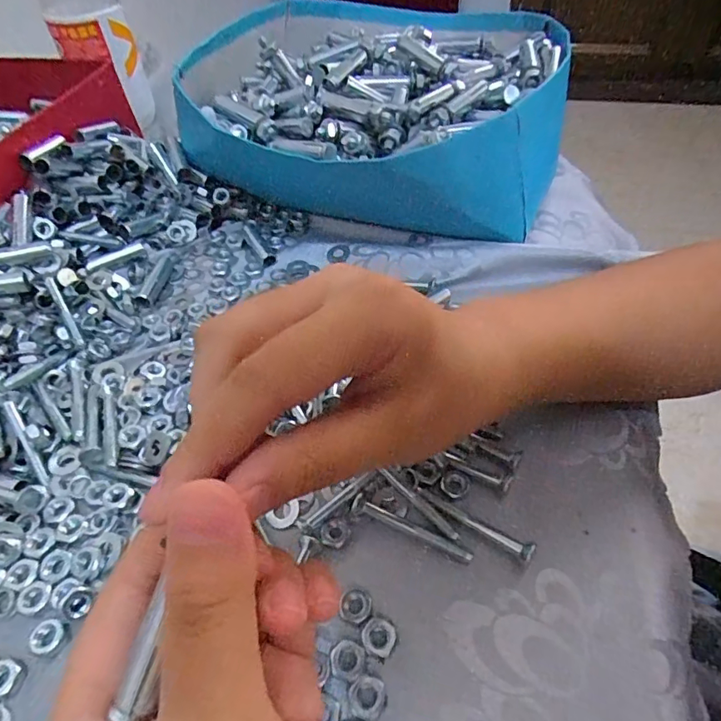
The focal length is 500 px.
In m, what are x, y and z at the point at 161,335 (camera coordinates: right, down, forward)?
(-0.120, -0.015, 0.302)

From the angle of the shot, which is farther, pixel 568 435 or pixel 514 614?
pixel 568 435

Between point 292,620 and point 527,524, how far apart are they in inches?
5.50

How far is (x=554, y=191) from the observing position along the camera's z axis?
0.393 metres

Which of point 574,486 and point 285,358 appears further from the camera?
point 574,486

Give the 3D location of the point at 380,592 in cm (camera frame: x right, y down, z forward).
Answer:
(0.8, 9.7, 20.8)

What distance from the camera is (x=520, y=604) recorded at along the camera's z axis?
8.00 inches

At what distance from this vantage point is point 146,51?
1.895 ft

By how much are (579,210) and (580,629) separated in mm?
303

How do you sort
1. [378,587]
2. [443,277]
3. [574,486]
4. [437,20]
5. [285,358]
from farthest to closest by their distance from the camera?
[437,20], [443,277], [574,486], [378,587], [285,358]

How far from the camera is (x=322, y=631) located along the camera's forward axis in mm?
202

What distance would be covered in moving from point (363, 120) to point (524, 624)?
0.288 metres

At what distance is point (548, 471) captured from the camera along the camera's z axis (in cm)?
23.9

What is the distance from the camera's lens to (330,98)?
0.319m

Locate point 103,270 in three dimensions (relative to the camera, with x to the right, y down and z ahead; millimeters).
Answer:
(-175, -62, 341)

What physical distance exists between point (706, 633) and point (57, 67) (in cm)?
65.2

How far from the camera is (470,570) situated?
21.3 cm

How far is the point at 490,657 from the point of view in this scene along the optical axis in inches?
7.53

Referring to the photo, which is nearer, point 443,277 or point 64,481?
point 64,481

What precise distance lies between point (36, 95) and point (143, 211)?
200 millimetres

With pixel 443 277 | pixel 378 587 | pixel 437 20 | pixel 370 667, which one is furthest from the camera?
pixel 437 20

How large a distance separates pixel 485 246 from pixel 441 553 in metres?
0.210

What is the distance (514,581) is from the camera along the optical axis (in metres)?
0.210
